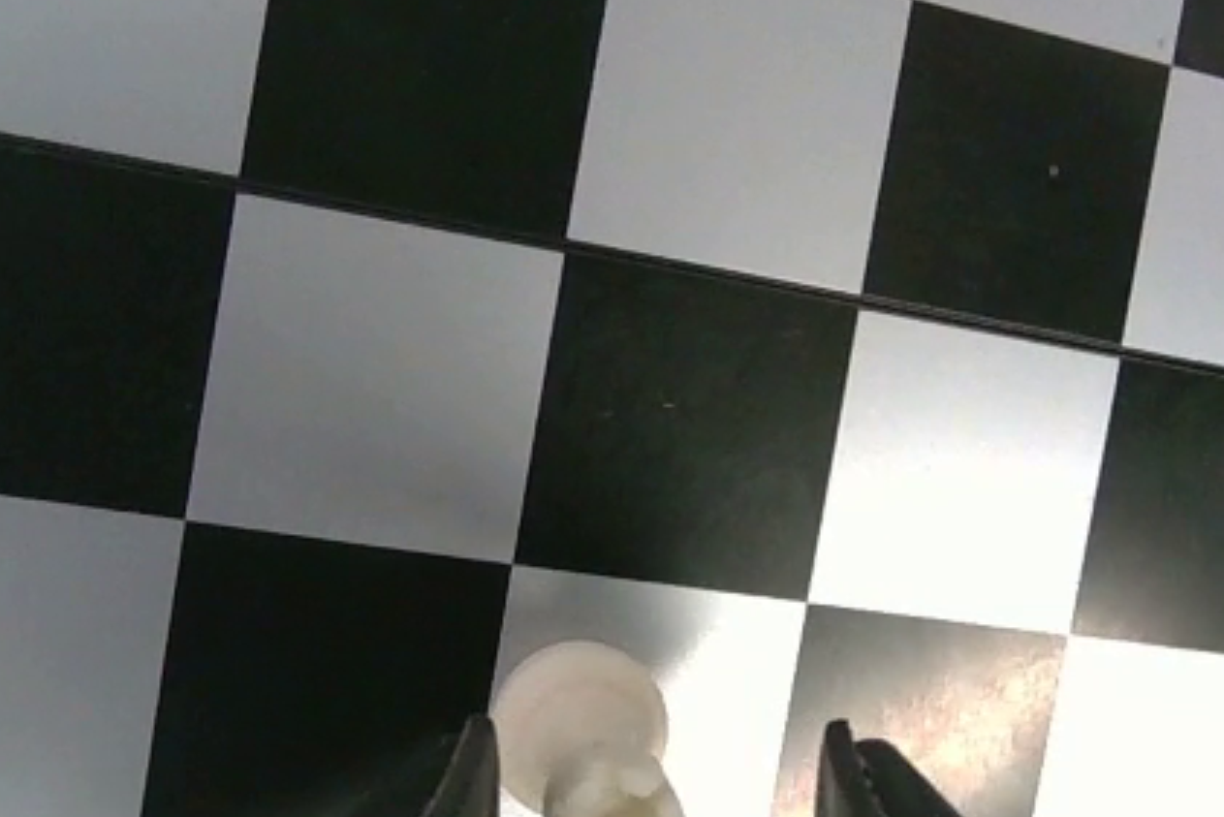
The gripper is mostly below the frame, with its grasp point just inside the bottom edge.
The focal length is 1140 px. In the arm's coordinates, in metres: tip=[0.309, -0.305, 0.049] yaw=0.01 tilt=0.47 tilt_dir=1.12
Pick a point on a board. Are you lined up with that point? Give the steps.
Board: pixel (725, 135)
Where the gripper would land: (649, 773)
Error right in the picture: about 0.011 m
Error up in the picture: about 0.060 m
Picture right, in the arm's axes = (cos(yaw), sin(yaw)) = (cos(0.01), sin(0.01)) = (1.000, 0.010)
Picture up, in the arm's axes = (-sin(yaw), cos(yaw)) = (-0.010, 1.000)
Move = error right * picture right + error up * picture up = 0.011 * (1.000, 0.010) + 0.060 * (-0.010, 1.000) = (0.010, 0.060) m
New position = tip + move = (0.309, -0.305) + (0.010, 0.060) = (0.319, -0.245) m
Distance to move = sqrt(0.010^2 + 0.060^2) = 0.061 m
Lined up (within 0.02 m)? 0.061 >= 0.02, so no
